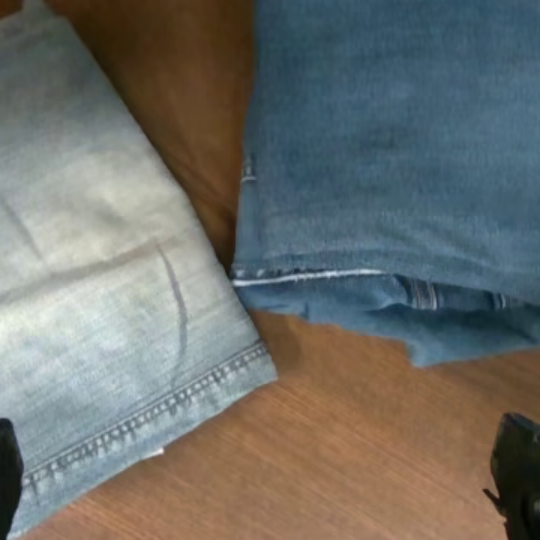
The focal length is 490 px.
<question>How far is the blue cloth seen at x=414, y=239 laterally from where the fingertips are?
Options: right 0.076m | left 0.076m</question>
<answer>right 0.076m</answer>
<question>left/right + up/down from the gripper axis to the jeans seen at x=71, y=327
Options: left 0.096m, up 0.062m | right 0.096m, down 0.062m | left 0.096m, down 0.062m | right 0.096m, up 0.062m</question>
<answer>left 0.096m, down 0.062m</answer>
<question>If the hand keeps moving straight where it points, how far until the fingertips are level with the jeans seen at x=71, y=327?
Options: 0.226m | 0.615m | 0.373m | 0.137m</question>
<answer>0.137m</answer>
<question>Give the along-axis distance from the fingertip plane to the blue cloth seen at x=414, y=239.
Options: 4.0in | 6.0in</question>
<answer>6.0in</answer>
